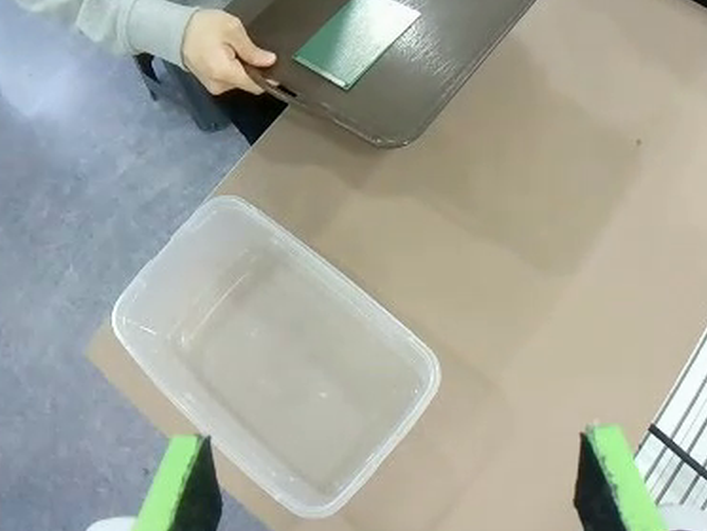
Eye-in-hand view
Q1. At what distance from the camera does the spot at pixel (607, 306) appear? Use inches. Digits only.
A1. 29.1

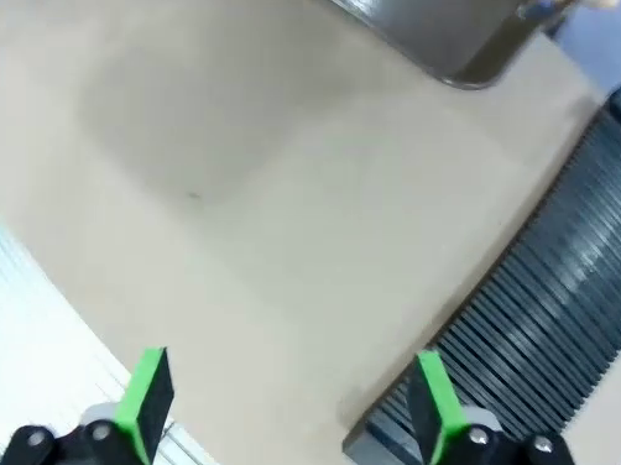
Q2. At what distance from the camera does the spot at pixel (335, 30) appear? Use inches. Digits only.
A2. 17.3

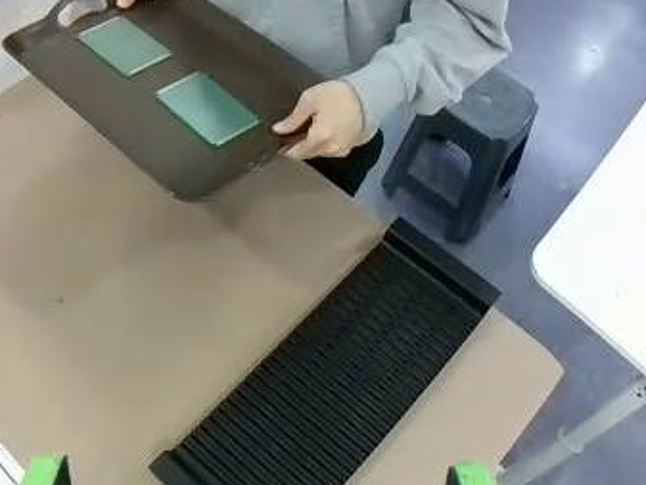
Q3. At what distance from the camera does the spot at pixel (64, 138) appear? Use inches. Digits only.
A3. 40.0

